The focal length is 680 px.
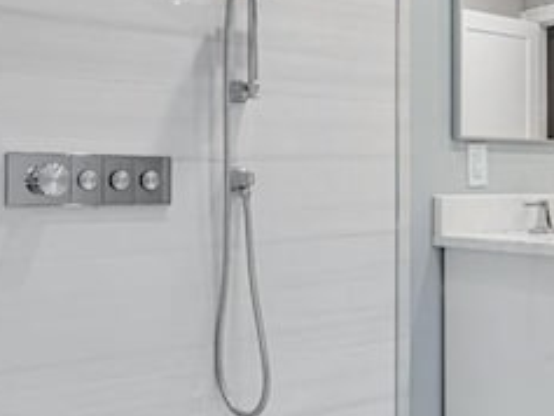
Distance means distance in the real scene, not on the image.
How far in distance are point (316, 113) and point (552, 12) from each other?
0.72m

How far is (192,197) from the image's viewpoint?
4.92 feet

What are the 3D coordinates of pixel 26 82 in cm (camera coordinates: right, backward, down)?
(-49, -129, -25)

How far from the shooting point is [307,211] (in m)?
1.67

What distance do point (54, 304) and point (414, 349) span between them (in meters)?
0.98

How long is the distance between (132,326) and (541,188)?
118cm

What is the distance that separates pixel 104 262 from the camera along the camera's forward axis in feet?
4.55

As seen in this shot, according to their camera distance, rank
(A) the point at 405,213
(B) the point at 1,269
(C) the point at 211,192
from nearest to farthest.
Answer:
(B) the point at 1,269 < (C) the point at 211,192 < (A) the point at 405,213

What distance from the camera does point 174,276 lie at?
1478 millimetres

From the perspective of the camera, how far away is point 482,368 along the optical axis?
5.83ft

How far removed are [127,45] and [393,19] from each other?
2.50 feet

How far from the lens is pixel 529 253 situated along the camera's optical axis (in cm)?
166

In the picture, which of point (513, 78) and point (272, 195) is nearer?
point (272, 195)

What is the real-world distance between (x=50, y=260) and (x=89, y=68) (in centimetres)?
40

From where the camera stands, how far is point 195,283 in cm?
151

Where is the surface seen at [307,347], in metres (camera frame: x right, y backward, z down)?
(0.07, -1.67, 0.34)

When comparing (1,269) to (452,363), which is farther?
(452,363)

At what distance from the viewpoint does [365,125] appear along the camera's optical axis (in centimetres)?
178

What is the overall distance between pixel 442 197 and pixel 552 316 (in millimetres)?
417

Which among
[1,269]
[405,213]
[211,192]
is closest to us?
[1,269]

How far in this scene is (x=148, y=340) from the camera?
1.44 metres

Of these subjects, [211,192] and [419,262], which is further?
[419,262]

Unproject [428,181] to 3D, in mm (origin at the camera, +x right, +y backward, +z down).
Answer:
(395, -1857, -72)
